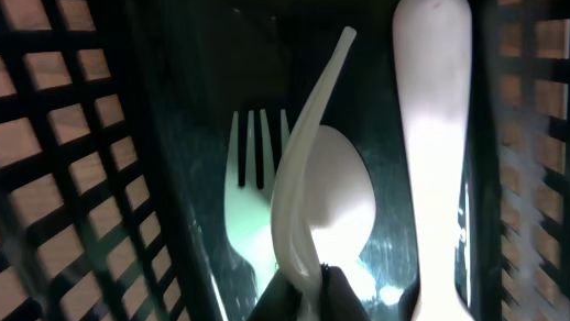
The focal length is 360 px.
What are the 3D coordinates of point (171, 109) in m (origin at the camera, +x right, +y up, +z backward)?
(-0.036, 0.016, -0.116)

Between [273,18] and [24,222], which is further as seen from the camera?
[273,18]

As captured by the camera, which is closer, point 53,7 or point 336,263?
point 53,7

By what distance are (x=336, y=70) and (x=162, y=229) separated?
7.3cm

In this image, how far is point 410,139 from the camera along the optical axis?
0.104m

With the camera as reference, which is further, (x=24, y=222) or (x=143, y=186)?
(x=143, y=186)

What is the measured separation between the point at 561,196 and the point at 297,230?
0.062 meters

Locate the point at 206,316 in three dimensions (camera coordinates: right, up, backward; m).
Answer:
(-0.029, -0.058, -0.133)

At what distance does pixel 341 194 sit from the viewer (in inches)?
4.53

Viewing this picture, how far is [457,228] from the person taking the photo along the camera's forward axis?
0.117m

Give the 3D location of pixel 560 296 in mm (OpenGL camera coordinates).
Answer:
(68, -34, -84)

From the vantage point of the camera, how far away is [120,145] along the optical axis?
4.02 inches

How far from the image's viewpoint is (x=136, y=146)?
0.356 feet

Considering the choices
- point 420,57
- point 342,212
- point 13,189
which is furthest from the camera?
point 342,212

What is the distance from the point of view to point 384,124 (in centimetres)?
11.2

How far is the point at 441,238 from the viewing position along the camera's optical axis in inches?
4.62

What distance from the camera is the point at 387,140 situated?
0.114 m

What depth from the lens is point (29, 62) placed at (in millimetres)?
78

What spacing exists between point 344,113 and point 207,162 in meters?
0.048

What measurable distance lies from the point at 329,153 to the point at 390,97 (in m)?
0.026

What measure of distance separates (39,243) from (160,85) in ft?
0.189

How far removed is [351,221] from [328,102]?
40 mm

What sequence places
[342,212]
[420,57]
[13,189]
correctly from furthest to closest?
[342,212], [420,57], [13,189]
